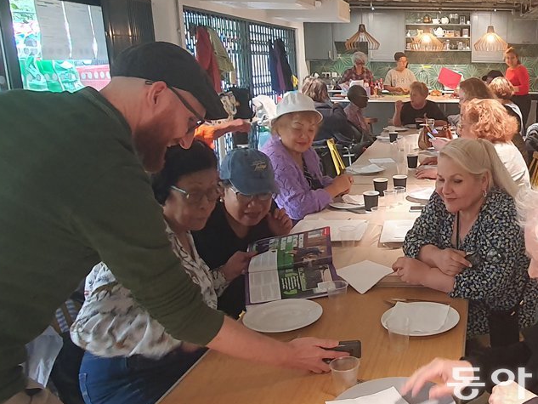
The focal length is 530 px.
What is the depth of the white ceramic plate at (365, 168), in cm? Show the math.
Edge pixels: (346, 169), (384, 169)
True size ≈ 28.7 cm
Apparent size = 384 − 346 = 38 px
Distance = focal length × true size / apparent size = 530 × 28.7 / 38 = 400.3 cm
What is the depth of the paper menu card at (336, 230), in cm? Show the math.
Edge pixels: (292, 229), (365, 231)
True size ≈ 36.6 cm
Apparent size = √((365 − 292)² + (231 − 229)²) = 73 px
Distance = focal length × true size / apparent size = 530 × 36.6 / 73 = 265.7 cm
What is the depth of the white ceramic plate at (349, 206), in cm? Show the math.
Edge pixels: (329, 205), (364, 206)
True size ≈ 20.0 cm
Apparent size = √((364 − 329)² + (206 − 205)²) = 35 px
Distance = focal length × true size / apparent size = 530 × 20.0 / 35 = 302.9 cm
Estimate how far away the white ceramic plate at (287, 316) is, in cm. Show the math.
Edge pixels: (242, 322), (322, 309)
True size ≈ 26.4 cm
Apparent size = √((322 − 242)² + (322 − 309)²) = 81 px
Distance = focal length × true size / apparent size = 530 × 26.4 / 81 = 172.7 cm
